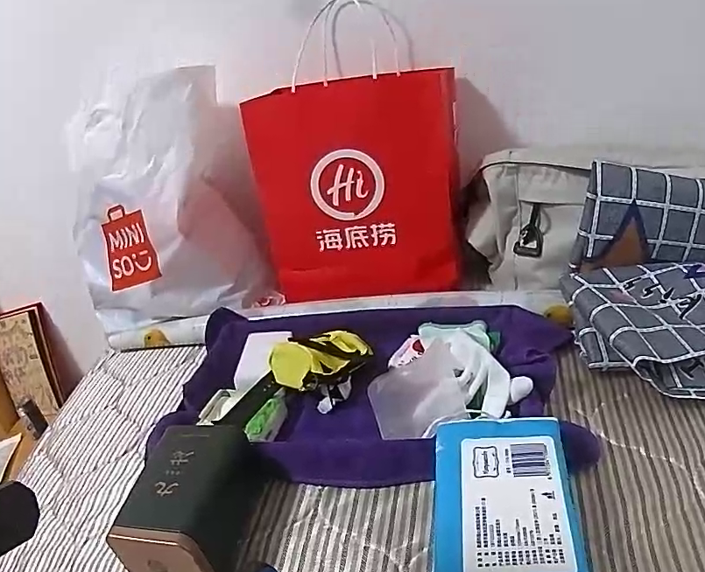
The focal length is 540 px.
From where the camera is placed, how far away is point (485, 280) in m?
0.684

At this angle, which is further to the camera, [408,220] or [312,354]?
[408,220]

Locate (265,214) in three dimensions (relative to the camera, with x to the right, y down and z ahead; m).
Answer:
(-0.108, -0.089, 0.656)

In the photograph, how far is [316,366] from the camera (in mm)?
483

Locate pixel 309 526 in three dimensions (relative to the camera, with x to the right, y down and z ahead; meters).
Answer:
(-0.039, 0.180, 0.384)

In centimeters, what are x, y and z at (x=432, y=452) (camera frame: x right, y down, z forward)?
(5.9, 12.6, 39.1)

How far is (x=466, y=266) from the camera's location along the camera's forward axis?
66.2 centimetres

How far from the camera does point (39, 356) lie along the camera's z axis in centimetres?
92.4

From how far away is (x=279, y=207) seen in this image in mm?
646

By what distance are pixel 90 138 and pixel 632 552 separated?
2.375 feet

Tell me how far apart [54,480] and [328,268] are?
406 millimetres

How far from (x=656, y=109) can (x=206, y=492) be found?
2.190 feet

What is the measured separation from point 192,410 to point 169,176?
0.278 m

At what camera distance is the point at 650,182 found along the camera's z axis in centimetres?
50.0

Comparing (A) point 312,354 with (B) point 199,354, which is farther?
(B) point 199,354

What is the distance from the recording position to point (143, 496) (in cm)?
36.1

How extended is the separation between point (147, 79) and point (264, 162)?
18.6cm

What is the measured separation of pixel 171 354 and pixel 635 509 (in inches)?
22.31

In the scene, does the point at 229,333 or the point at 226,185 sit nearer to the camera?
the point at 229,333

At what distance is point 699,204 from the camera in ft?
1.614

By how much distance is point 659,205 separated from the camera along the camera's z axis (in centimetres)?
50.1
